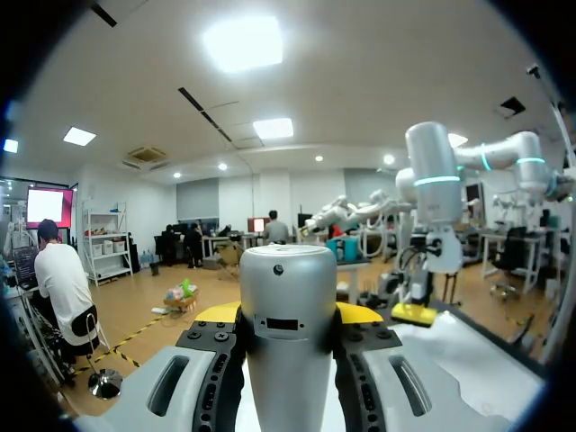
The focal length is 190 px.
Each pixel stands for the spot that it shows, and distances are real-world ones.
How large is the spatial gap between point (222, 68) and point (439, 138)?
2030mm

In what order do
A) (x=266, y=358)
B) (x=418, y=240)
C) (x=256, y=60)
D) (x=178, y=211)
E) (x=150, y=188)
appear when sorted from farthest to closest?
1. (x=178, y=211)
2. (x=150, y=188)
3. (x=256, y=60)
4. (x=418, y=240)
5. (x=266, y=358)

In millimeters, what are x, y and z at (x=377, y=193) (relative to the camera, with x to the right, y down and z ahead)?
(623, -213, 1296)

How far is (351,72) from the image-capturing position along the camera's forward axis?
59.93 inches

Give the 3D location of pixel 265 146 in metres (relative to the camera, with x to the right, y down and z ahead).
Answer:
(-0.542, -1.549, 3.615)

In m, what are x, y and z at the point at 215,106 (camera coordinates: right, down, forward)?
(-1.020, -1.537, 2.032)

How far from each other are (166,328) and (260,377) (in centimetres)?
221.5

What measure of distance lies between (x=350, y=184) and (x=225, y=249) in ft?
11.269

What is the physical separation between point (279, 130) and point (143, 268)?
182.69 inches

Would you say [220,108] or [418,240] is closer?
[418,240]

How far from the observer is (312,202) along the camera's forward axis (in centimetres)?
483.7

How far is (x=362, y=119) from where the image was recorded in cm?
258.8

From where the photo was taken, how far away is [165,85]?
130.1 cm

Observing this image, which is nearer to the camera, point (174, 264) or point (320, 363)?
point (320, 363)

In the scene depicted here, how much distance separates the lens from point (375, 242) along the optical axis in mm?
4467

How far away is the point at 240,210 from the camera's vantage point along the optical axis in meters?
4.930

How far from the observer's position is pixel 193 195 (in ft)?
16.164

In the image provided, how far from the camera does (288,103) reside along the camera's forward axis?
2.207 metres

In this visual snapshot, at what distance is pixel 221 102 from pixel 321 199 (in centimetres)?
343.2

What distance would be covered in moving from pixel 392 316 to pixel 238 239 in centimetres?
439.1

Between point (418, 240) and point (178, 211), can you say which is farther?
point (178, 211)

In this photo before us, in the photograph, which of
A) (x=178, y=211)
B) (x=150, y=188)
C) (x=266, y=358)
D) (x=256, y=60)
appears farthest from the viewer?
(x=178, y=211)

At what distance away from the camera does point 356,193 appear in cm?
475.7
